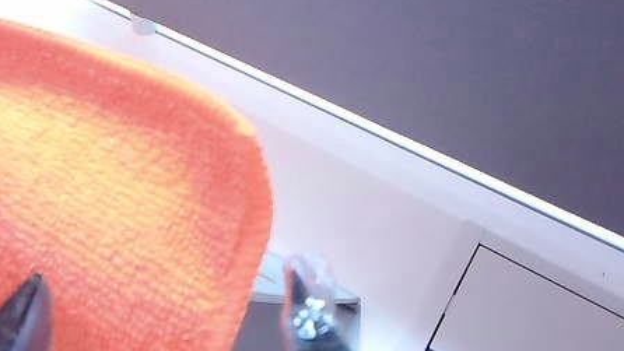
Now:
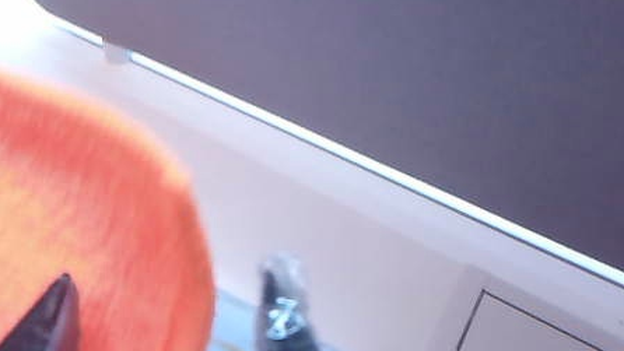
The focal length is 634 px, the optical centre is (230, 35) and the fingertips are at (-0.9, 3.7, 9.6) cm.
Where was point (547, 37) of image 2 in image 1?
[544, 19]
